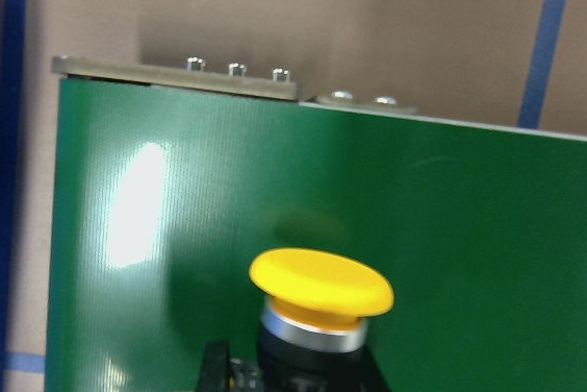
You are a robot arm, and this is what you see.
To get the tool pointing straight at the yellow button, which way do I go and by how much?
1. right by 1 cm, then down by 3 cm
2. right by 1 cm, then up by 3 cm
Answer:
2
